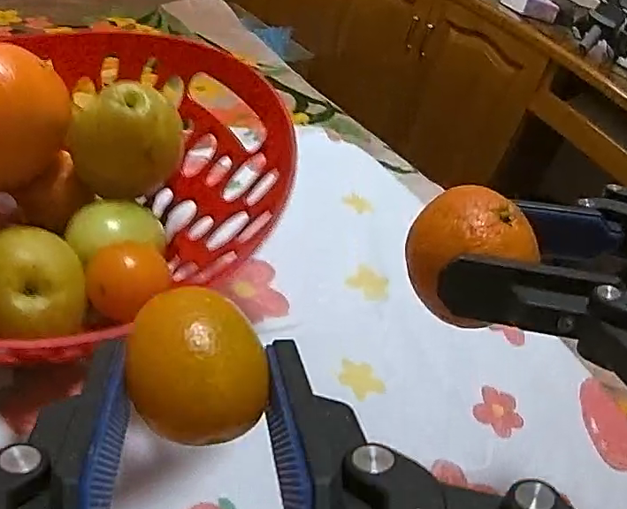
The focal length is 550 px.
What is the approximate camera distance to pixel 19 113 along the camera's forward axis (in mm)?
227

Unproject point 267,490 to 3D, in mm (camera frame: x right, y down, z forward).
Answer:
(-17, 105, 226)

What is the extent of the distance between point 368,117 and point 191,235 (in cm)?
153.5

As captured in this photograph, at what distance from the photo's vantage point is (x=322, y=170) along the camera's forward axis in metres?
0.426

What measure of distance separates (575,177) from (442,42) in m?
0.596

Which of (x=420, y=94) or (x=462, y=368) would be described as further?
(x=420, y=94)

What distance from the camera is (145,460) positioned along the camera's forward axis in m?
0.217

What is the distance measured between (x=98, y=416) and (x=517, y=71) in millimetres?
1404

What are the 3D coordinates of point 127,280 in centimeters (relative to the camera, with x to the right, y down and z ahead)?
(-7.6, 1.1, 21.5)

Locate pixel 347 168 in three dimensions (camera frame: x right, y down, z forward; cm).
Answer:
(2.9, -6.9, 43.9)

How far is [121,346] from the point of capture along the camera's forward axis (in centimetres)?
11.4

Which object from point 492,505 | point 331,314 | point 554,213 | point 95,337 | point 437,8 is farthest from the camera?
point 437,8

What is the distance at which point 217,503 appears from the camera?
0.703ft

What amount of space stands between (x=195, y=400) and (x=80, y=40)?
27.4cm

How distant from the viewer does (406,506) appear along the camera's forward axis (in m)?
0.076

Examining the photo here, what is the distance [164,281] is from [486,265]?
0.453 feet

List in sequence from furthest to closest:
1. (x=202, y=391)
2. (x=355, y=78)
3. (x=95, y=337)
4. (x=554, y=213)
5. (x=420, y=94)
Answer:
(x=355, y=78) > (x=420, y=94) > (x=554, y=213) > (x=95, y=337) > (x=202, y=391)

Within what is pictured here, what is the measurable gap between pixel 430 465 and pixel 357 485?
198 mm

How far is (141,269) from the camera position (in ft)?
0.719

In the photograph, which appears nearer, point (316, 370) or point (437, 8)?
point (316, 370)

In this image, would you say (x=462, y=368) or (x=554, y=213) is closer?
(x=554, y=213)

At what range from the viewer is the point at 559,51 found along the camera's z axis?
3.836ft

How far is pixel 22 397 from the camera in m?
0.215
